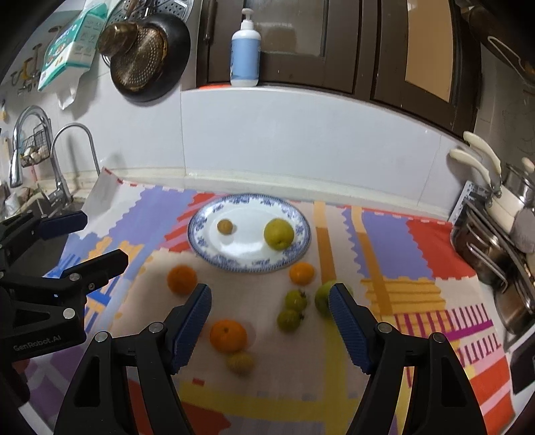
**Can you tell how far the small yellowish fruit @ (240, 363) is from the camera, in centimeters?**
17.7

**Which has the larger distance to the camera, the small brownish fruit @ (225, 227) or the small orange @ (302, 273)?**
small brownish fruit

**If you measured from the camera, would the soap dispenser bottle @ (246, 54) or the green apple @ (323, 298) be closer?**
green apple

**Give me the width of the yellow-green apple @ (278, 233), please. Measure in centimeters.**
4.9

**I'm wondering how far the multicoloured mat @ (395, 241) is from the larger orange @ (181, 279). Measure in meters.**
0.407

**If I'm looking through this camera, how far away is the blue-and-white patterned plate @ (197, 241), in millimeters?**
329

